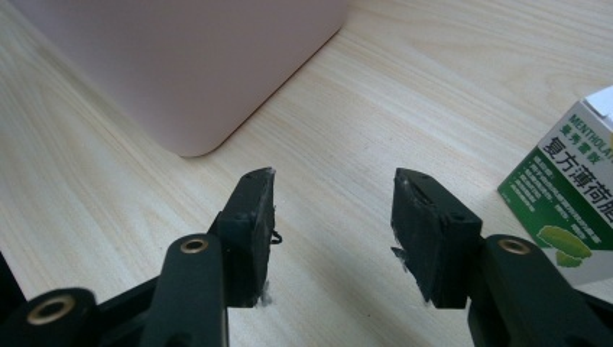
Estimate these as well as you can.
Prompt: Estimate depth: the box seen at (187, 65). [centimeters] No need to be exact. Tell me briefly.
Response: I'd say 13 cm.

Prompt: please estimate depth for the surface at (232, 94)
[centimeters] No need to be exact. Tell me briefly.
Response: The camera is 16 cm from the surface at (232, 94).

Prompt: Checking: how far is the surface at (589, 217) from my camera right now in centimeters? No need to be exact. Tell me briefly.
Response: Somewhere near 10 cm.

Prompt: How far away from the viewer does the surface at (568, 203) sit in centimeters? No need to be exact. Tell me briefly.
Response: Approximately 10 cm.

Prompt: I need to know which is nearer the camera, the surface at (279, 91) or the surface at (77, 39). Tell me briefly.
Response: The surface at (77, 39) is the nearer one.

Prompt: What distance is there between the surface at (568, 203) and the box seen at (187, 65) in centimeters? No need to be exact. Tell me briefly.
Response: About 15 cm apart.

